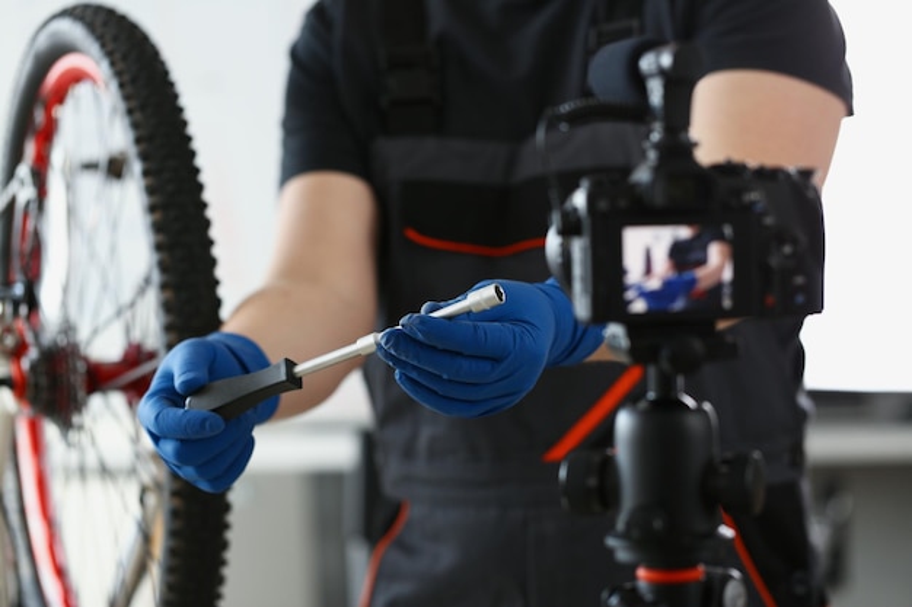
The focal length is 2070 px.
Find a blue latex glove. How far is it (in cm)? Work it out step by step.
Location: (485, 350)
Opposite edges: (395, 376), (599, 326)
Span in the image = sqrt((599 - 395)**2 + (376 - 326)**2) = 210 px
Real span ~ 13.0 cm
Distance = focal length * real span / span in the image = 2070 * 13.0 / 210 = 128.1 cm
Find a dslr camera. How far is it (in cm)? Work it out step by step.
Location: (686, 224)
Opposite edges: (555, 201), (820, 262)
Span in the image = sqrt((820 - 555)**2 + (262 - 201)**2) = 272 px
Real span ~ 15.5 cm
Distance = focal length * real span / span in the image = 2070 * 15.5 / 272 = 118.0 cm
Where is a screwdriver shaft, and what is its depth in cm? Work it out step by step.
Location: (372, 339)
Opposite edges: (293, 371), (503, 290)
Span in the image = sqrt((503 - 293)**2 + (371 - 290)**2) = 225 px
Real span ~ 12.4 cm
Distance = focal length * real span / span in the image = 2070 * 12.4 / 225 = 114.1 cm
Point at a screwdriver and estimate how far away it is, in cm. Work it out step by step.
Location: (292, 373)
Opposite edges: (187, 408), (501, 291)
Span in the image = sqrt((501 - 187)**2 + (408 - 291)**2) = 335 px
Real span ~ 20.6 cm
Distance = focal length * real span / span in the image = 2070 * 20.6 / 335 = 127.3 cm
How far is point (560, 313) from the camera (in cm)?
137.1
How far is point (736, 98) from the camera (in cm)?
165.7
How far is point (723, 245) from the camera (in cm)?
117.4
